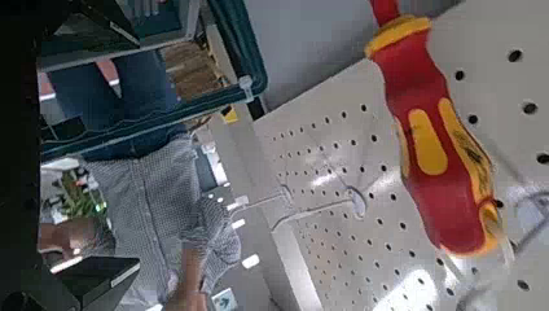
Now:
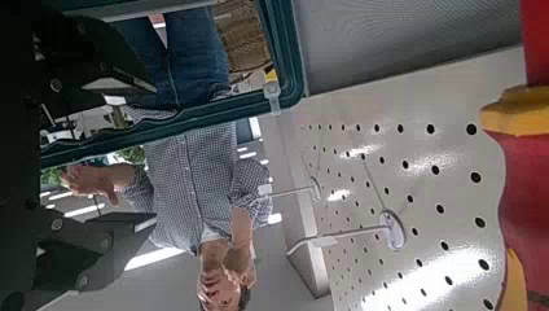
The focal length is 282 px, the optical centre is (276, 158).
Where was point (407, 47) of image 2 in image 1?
[338, 57]
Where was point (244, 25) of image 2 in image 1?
[196, 74]
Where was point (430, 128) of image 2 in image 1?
[363, 107]
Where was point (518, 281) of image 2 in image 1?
[400, 130]
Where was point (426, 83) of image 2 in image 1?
[354, 75]
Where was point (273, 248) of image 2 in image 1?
[254, 292]
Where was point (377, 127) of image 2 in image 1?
[327, 119]
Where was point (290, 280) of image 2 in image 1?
out of view
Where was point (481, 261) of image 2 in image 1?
hidden
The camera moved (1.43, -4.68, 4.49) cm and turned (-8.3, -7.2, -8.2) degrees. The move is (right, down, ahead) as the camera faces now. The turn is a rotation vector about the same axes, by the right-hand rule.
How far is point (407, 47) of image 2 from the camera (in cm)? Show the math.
In image 1: (338, 57)
Lens distortion: small
Corrected for the turn = (338, 57) rotated by (8.3, 7.2, 8.2) degrees = (400, 17)
Parallax in y = 17 - 47 = -30 px
Pixels from centre = 17 - 158 = -141 px
Depth = (focal length · move down - pixels from centre · move ahead) / parallax = (282 · (-4.68) - (-141) · 4.49) / (-30) = (-1319.76 - (-633.09)) / (-30) = -686.67 / (-30) = 22.9 cm
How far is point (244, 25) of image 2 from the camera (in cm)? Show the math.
In image 1: (196, 74)
Lens distortion: small
Corrected for the turn = (196, 74) rotated by (8.3, 7.2, 8.2) degrees = (246, 21)
Parallax in y = 21 - 25 = -4 px, too small to triangulate
Depth by eye ≈ 182.7 cm
